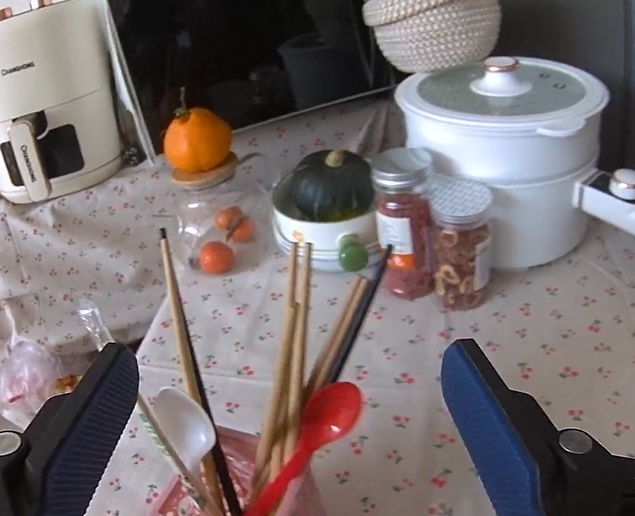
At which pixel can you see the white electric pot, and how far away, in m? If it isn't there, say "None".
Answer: (507, 170), 0.408m
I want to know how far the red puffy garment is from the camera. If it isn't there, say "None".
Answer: None
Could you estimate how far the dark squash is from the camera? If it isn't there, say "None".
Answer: roughly 0.523m
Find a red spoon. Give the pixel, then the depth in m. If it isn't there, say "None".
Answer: (323, 426), 0.239m
